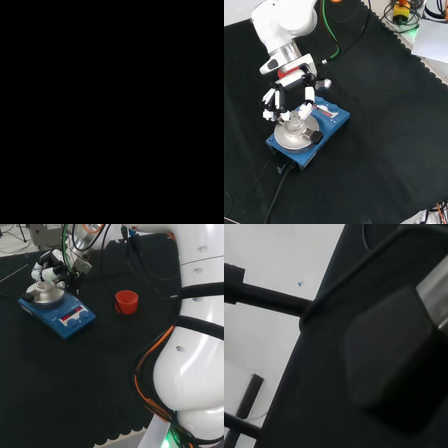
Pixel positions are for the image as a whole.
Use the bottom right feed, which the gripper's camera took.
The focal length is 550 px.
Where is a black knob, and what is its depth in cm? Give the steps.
Position in the image: (401, 357)
Opposite edges: (353, 401), (441, 331)
Size in pixels = √((441 − 353)² + (401 − 331)²) = 112 px
Physical size ≈ 3.0 cm
Depth = focal length × physical size / size in pixels = 550 × 3.0 / 112 = 14.7 cm
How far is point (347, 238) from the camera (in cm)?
57.8
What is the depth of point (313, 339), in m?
0.481
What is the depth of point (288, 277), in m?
2.896
